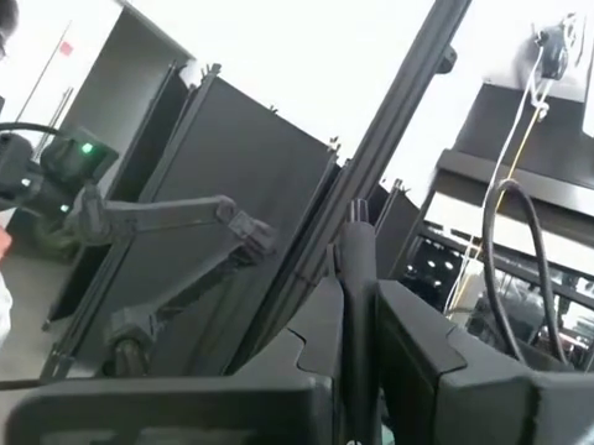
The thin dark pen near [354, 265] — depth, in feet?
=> It's about 0.3ft away.
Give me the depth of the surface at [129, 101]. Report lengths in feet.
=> Its depth is about 9.9ft.
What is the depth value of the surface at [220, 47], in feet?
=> I'd say 9.6ft.
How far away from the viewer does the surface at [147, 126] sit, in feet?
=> Looks like 8.0ft.
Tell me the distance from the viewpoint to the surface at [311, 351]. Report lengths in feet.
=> About 0.2ft from the camera.
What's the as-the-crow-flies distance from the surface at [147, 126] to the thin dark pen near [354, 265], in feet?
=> It's about 8.4ft.
